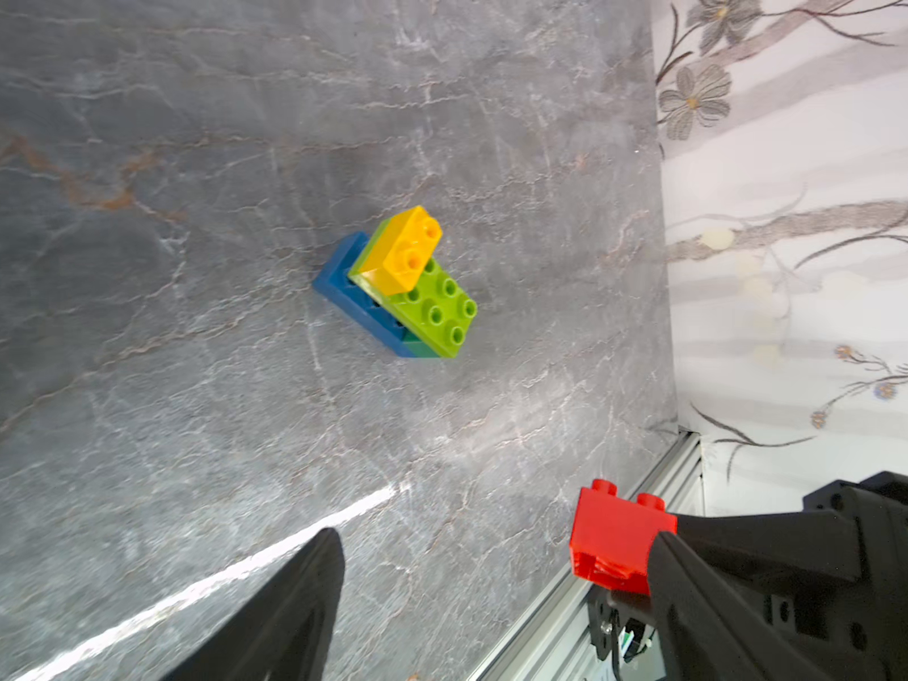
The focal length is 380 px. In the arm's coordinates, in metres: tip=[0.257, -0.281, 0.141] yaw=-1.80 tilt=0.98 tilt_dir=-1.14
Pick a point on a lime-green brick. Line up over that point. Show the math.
Lime-green brick: at (437, 310)
Where the gripper would land: (282, 464)
Gap right in the picture ≈ 0.049 m
Gap up in the picture ≈ 0.069 m
Picture right, in the arm's axes = (cos(yaw), sin(yaw)) = (cos(-1.80), sin(-1.80)) = (-0.227, -0.974)
Picture up, in the arm's axes = (-sin(yaw), cos(yaw)) = (0.974, -0.227)
Move = gap right · picture right + gap up · picture up = 0.049 · (-0.227, -0.974) + 0.069 · (0.974, -0.227) = (0.056, -0.063) m
New position = tip + move = (0.257, -0.281) + (0.056, -0.063) = (0.313, -0.344) m
Length of the move = √(0.056² + (-0.063)²) = 0.084 m
Lined up before moving (within 0.02 m)? 0.084 ≥ 0.02, so no
